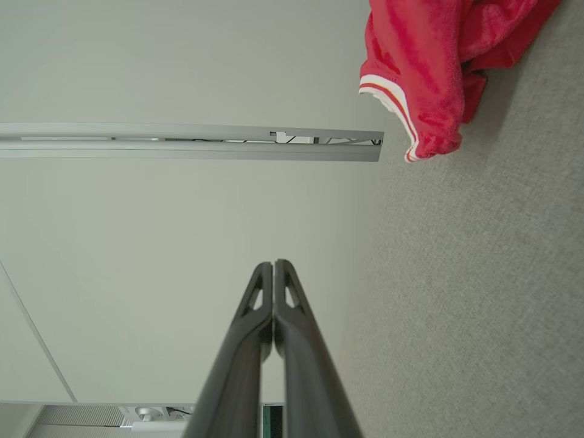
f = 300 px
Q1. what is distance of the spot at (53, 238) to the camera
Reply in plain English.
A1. The depth of the spot at (53, 238) is 73.0 centimetres.

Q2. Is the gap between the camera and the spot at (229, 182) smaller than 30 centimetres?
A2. No

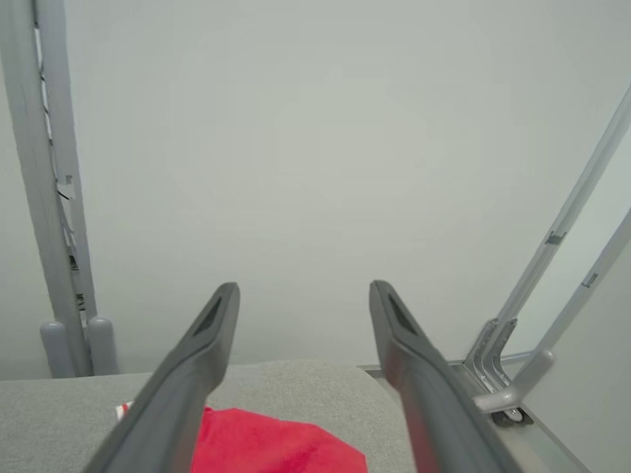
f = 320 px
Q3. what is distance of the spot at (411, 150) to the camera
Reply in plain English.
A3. The depth of the spot at (411, 150) is 47.7 centimetres.

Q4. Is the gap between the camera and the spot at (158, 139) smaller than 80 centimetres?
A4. Yes

